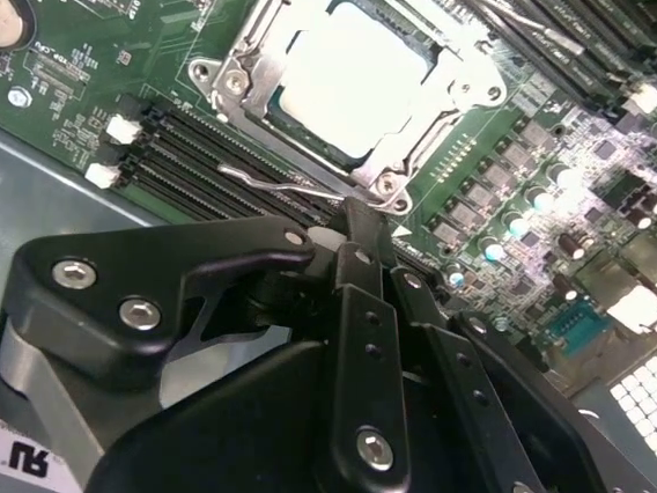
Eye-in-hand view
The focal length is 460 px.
### From this vantage point, how far off is the point at x=529, y=417? Reply in plain English.
The point at x=529, y=417 has a depth from the camera of 97 millimetres.

### Which object, the point at x=175, y=7 or the point at x=105, y=330, has more distance to the camera? Reply in plain English.
Of the point at x=175, y=7 and the point at x=105, y=330, the one farther from the camera is the point at x=175, y=7.

### How far is the point at x=647, y=94 to the point at x=175, y=7? Reply in plain English.
From the point at x=647, y=94 to the point at x=175, y=7 it is 168 millimetres.

### Which is at a greater distance from the camera, the point at x=426, y=5 or the point at x=105, y=421? Reply in plain English.
Given the point at x=426, y=5 and the point at x=105, y=421, the farther one from the lens is the point at x=426, y=5.

